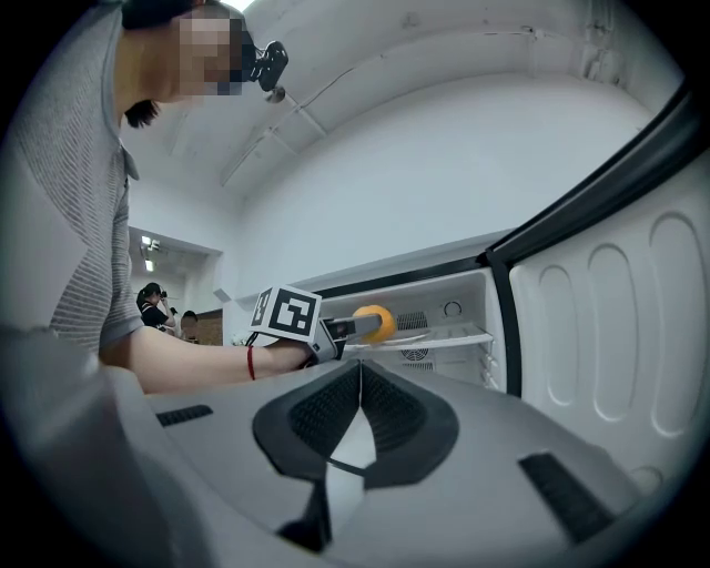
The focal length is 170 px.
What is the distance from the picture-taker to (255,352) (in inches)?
7.17

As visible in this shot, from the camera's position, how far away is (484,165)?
0.759 metres

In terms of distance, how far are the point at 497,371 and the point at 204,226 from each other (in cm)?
298.3

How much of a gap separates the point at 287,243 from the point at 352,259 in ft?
2.528

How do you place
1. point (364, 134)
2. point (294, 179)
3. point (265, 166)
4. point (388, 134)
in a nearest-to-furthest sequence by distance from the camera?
point (388, 134) < point (364, 134) < point (294, 179) < point (265, 166)

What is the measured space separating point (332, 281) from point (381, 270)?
1.344 ft

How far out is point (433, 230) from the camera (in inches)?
35.22

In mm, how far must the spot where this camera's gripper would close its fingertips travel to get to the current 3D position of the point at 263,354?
138

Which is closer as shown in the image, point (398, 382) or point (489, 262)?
point (398, 382)

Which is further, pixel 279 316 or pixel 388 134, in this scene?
pixel 388 134

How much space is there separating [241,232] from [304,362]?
273.3 centimetres

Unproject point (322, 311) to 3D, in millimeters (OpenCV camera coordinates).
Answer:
(-87, 79, 418)

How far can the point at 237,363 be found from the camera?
167 mm

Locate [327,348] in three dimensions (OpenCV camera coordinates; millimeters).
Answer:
(-37, 90, 208)

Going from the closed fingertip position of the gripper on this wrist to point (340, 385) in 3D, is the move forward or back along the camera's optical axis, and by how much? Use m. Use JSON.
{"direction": "back", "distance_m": 0.022}

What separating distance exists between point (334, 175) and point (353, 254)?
809 millimetres

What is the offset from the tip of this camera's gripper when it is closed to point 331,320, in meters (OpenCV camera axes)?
(-0.029, 0.003, 0.124)

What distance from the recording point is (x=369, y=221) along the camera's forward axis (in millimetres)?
1111

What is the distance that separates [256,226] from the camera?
193.2 centimetres

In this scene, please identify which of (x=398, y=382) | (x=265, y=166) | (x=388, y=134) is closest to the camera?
(x=398, y=382)

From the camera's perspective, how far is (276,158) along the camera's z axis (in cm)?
178.1

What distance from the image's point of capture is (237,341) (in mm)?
1169

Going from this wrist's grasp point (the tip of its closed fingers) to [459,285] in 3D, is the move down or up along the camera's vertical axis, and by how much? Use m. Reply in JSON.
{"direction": "up", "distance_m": 0.042}

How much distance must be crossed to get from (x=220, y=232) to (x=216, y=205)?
43.7 centimetres

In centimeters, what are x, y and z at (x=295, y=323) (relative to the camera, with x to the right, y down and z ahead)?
(-7.4, 5.3, 19.5)

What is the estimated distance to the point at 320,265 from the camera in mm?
1277
